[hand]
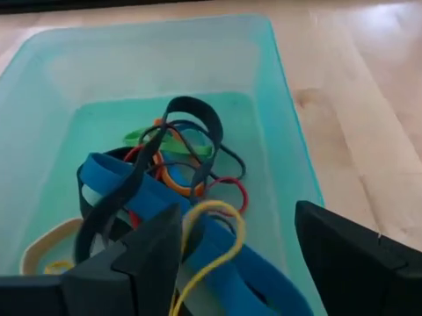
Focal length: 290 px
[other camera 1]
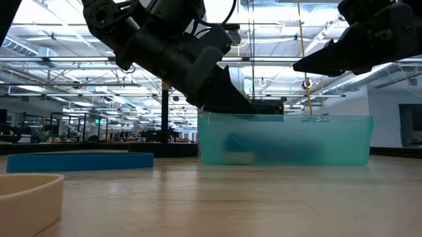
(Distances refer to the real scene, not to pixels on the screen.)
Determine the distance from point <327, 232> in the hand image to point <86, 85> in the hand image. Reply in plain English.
The segment joining point <327, 232> in the hand image and point <86, 85> in the hand image has a length of 23.6 cm.

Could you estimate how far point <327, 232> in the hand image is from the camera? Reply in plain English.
The photo places point <327, 232> in the hand image at a depth of 8.1 cm.

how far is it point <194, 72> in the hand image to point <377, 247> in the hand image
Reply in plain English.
The vector from point <194, 72> in the hand image to point <377, 247> in the hand image has a length of 20.8 cm.

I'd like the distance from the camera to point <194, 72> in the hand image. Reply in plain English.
Measured from the camera, point <194, 72> in the hand image is 24.5 cm away.

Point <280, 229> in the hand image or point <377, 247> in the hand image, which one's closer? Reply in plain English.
Of point <377, 247> in the hand image and point <280, 229> in the hand image, the camera is closer to point <377, 247> in the hand image.

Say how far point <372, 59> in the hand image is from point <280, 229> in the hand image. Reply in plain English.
The distance from point <372, 59> in the hand image to point <280, 229> in the hand image is 21.9 cm.

